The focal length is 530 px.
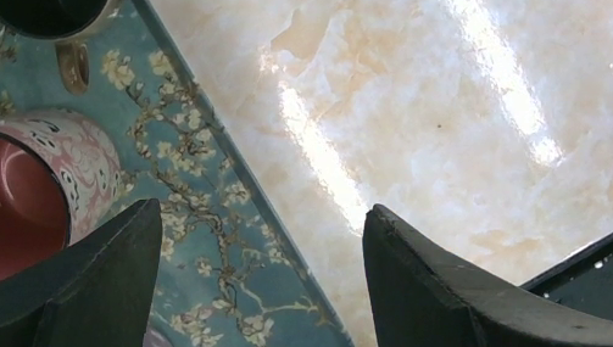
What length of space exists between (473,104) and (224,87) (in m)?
0.173

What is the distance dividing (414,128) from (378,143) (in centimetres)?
2.7

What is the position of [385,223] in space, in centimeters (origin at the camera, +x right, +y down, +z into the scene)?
(1.9, 1.2, 13.1)

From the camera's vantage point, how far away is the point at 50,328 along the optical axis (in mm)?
70

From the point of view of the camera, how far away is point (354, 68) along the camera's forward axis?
36.1 centimetres

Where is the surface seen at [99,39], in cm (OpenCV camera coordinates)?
(-13.6, -8.8, 33.0)

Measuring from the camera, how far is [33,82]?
0.330m

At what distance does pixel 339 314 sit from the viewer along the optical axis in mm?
400

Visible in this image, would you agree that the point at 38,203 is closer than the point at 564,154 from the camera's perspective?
Yes

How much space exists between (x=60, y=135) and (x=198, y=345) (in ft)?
0.640

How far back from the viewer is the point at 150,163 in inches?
13.84

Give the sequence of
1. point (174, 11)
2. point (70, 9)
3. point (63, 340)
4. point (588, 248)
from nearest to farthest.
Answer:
point (63, 340) < point (70, 9) < point (174, 11) < point (588, 248)

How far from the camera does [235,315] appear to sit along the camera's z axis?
15.10 inches

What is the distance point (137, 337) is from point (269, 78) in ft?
0.840

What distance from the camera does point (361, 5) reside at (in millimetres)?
352

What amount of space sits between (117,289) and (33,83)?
28.1 centimetres

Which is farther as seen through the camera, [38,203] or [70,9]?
[38,203]

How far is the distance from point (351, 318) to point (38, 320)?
35.2 cm

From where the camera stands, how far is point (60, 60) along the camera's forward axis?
10.22 inches

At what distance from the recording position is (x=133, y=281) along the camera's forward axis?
0.116m

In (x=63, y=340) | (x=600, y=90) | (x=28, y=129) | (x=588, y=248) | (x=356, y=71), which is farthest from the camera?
(x=588, y=248)

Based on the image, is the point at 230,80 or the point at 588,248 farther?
the point at 588,248

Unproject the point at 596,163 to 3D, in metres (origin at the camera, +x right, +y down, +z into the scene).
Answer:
(0.207, -0.008, 0.398)
